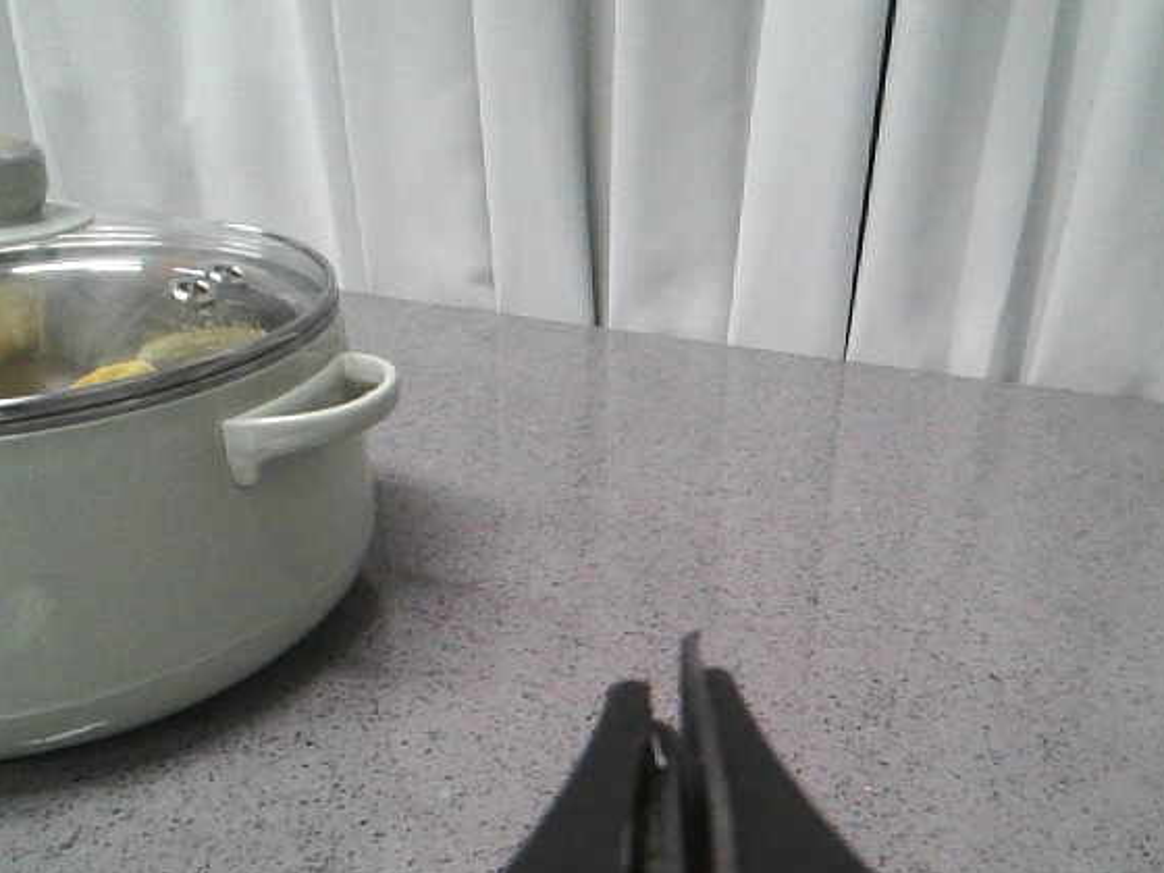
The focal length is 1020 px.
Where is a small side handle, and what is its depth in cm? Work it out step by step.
Location: (310, 412)
Endpoints: (229, 464), (396, 368)
Apparent span = sqrt((396 - 229)**2 + (464 - 368)**2) = 193 px
True span ~ 7.0 cm
Depth = focal length * true span / apparent span = 1020 * 7.0 / 193 = 37.0 cm
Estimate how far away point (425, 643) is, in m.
0.439
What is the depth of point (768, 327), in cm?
77.7
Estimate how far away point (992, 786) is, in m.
0.375
